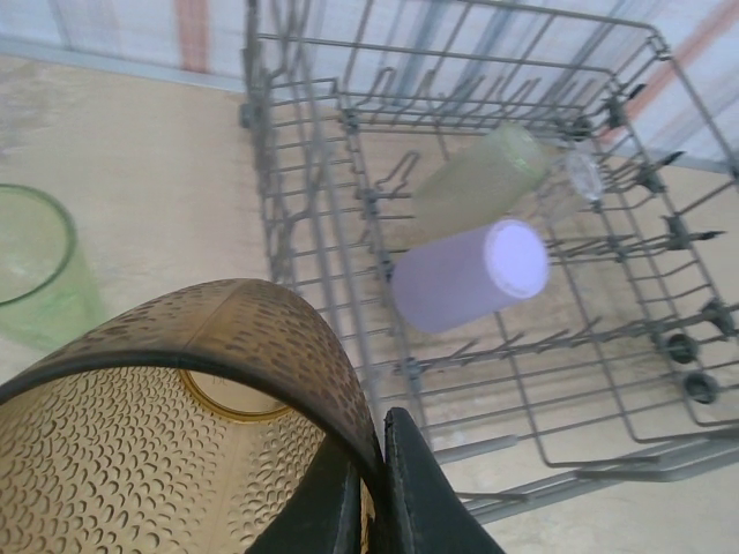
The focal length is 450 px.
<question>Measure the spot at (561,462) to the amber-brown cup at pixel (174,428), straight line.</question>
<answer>43.1 centimetres.</answer>
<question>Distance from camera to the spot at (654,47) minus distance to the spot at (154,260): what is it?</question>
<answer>13.5 centimetres.</answer>
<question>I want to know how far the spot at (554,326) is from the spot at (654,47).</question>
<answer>37.7 centimetres.</answer>
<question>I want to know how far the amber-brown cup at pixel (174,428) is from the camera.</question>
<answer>12.9 centimetres.</answer>
